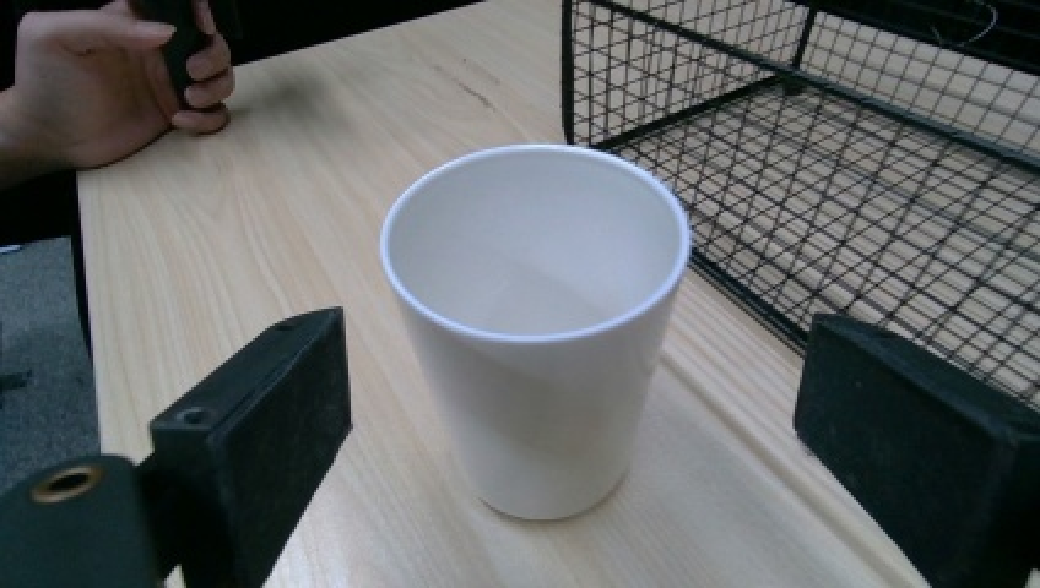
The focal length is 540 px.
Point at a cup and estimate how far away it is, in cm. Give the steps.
Location: (535, 238)
Edges: (499, 148), (621, 477)
Size in the image = sqrt((621 - 499)^2 + (477 - 148)^2) = 351 px
True size ≈ 11.0 cm
Distance from the camera = focal length * true size / size in the image = 540 * 11.0 / 351 = 16.9 cm
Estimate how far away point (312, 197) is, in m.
0.316
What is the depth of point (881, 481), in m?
0.077
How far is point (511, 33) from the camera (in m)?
0.484
